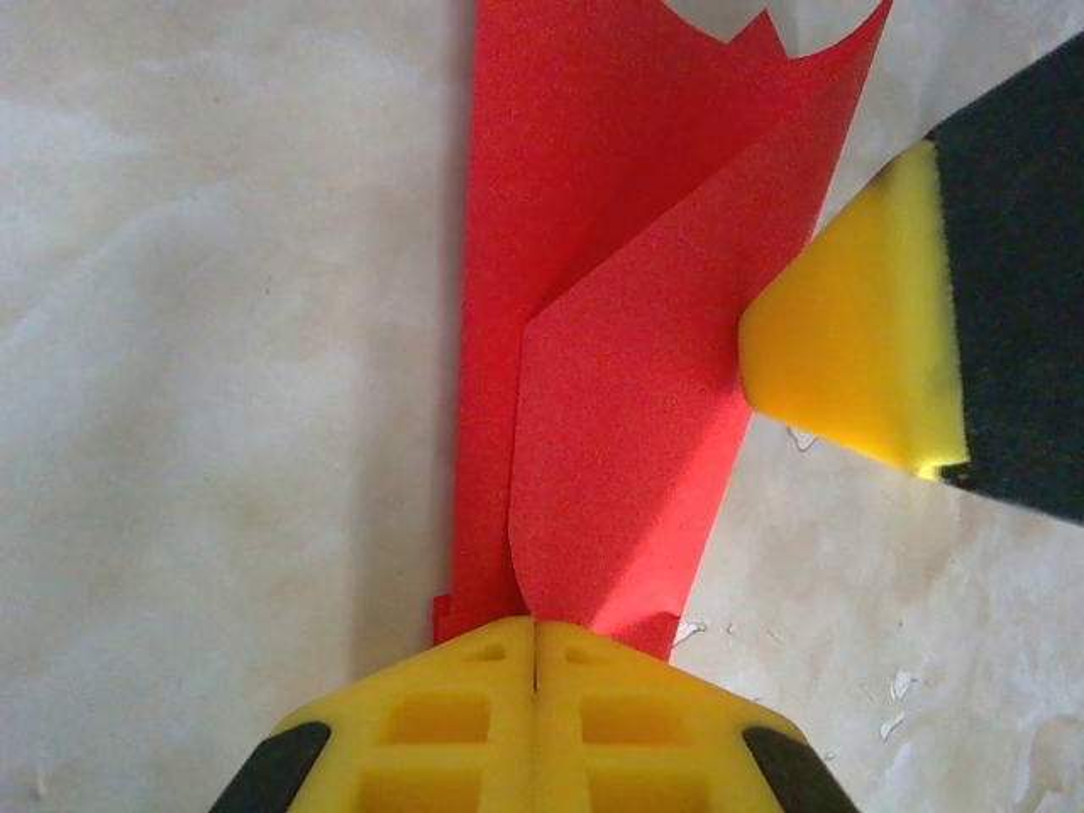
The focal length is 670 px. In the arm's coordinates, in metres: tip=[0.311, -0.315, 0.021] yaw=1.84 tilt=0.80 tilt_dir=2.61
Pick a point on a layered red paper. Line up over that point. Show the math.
Layered red paper: at (652, 160)
Going straight down, the gripper lands at: (513, 645)
Offset right in the image: about 0.023 m
Offset up in the image: about 0.078 m
Image right, in the arm's axes = (cos(yaw), sin(yaw)) = (cos(1.84), sin(1.84)) = (-0.266, 0.964)
Image up, in the arm's axes = (-sin(yaw), cos(yaw)) = (-0.964, -0.266)
Move = offset right * image right + offset up * image up = 0.023 * (-0.266, 0.964) + 0.078 * (-0.964, -0.266) = (-0.081, 0.001) m
New position = tip + move = (0.311, -0.315) + (-0.081, 0.001) = (0.230, -0.314) m
Length of the move = sqrt((-0.081)^2 + 0.001^2) = 0.081 m
Lined up before moving (within 0.02 m)? 0.081 >= 0.02, so no
